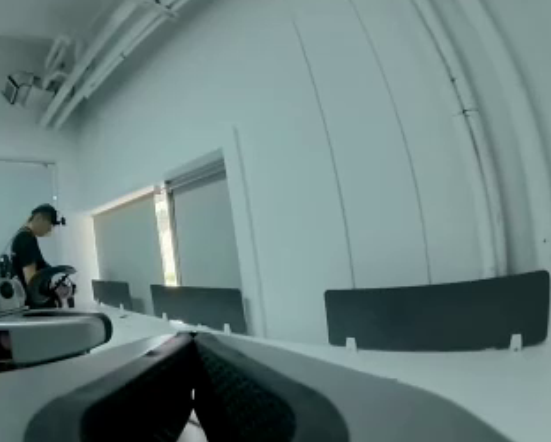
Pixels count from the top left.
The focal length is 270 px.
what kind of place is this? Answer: an indoor room with pale walls and exposed pipes
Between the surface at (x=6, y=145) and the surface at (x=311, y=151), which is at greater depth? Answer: The surface at (x=6, y=145), by depth.
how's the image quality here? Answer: it's a bit soft with a cool bluish-green tint and strong wide-angle distortion.
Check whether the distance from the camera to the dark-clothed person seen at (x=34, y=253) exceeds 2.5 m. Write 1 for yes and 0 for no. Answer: 0
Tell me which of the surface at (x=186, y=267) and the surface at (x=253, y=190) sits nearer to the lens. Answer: That would be the surface at (x=253, y=190).
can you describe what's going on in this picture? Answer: a person in a dark top and cap stands at the left, looking down, in a pale room with windows and pipes along the wall and ceiling. dark panels stand along a long white surface, and the dark gripper fingers show at the bottom. the view is curved like it's through a wide-angle lens.
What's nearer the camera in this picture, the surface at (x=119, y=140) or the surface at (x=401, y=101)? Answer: The surface at (x=401, y=101) is closer to the camera.
